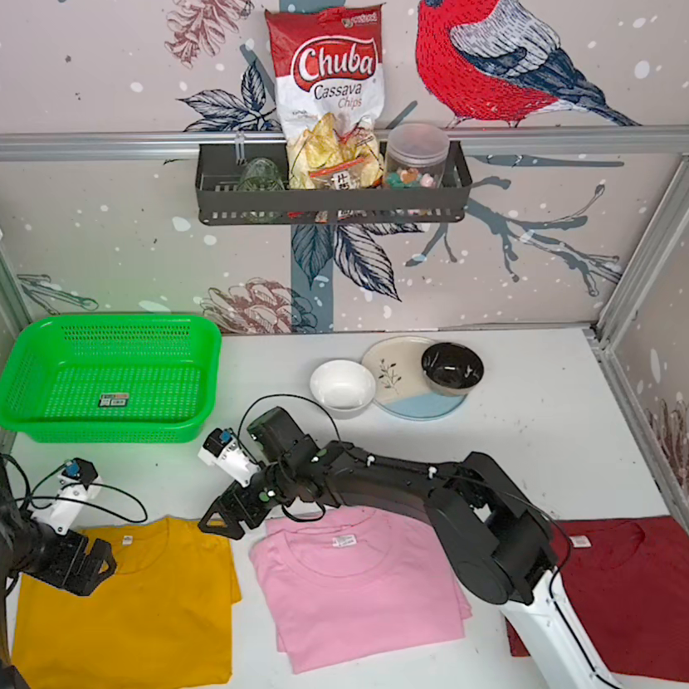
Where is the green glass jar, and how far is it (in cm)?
(257, 173), 91.6 cm
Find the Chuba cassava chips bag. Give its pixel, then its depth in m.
(329, 61), 0.802 m
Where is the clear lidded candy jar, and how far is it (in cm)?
(417, 151), 83.2 cm
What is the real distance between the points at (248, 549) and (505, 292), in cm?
74.4
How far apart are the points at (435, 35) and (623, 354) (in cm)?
76.5
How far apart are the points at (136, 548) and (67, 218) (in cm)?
59.2
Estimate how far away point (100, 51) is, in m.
0.875
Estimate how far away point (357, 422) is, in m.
1.080
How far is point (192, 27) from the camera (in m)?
0.854
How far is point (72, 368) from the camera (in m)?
1.183
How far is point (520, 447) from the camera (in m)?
1.077
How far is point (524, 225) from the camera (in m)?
1.127
